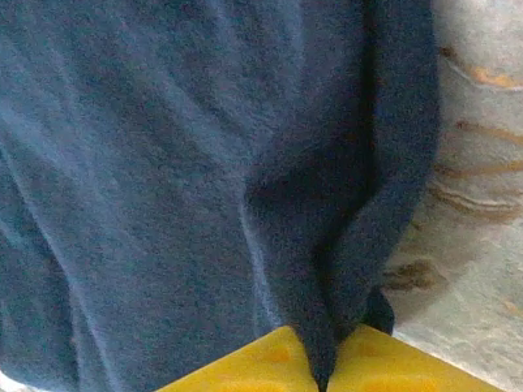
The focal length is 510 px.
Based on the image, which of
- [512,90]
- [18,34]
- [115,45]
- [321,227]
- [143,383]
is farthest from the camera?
[143,383]

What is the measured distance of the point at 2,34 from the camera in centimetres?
13.1

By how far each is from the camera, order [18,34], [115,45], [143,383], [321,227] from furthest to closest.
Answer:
1. [143,383]
2. [18,34]
3. [115,45]
4. [321,227]

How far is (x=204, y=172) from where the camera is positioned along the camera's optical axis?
0.11 m

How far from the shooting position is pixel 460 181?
0.08 meters

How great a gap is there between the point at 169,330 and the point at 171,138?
55 mm

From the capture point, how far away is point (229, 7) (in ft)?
0.28

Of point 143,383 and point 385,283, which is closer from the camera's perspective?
point 385,283

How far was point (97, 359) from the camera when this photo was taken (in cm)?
17.1

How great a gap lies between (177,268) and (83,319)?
0.06 m

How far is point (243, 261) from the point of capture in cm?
11.1

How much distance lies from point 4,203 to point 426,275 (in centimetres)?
14.4

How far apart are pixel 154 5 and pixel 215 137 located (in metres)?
0.03

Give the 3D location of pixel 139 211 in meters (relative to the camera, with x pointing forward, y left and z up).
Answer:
(0.123, 0.028, -0.003)

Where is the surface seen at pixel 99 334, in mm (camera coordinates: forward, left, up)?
(159, 47, -40)

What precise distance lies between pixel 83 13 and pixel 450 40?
0.08 meters

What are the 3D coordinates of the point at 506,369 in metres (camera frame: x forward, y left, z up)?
(0.087, -0.043, -0.031)

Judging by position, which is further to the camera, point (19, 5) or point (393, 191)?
point (19, 5)

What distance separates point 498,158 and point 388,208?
0.02 meters

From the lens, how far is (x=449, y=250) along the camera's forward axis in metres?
0.08

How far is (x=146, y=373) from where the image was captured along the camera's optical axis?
151mm

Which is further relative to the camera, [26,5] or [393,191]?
[26,5]

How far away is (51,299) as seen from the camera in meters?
0.18
